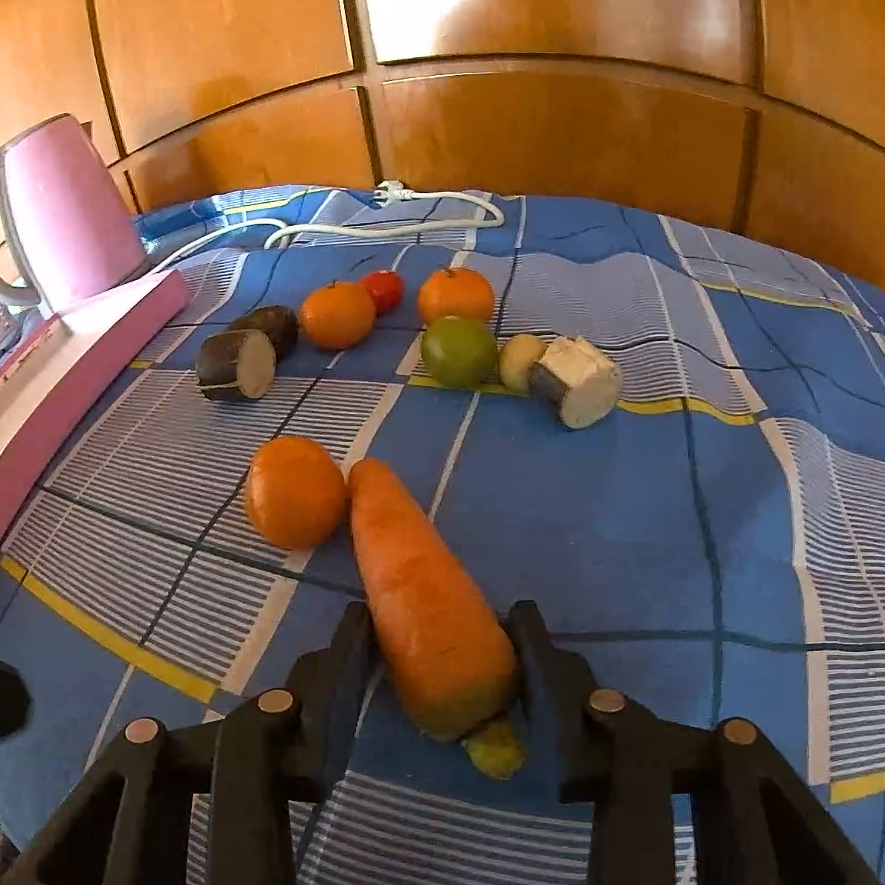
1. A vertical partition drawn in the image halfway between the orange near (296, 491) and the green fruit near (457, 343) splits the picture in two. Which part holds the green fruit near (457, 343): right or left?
Right.
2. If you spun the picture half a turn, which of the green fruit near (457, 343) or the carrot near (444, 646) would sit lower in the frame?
The green fruit.
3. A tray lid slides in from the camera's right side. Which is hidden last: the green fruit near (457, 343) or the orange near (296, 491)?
The orange.
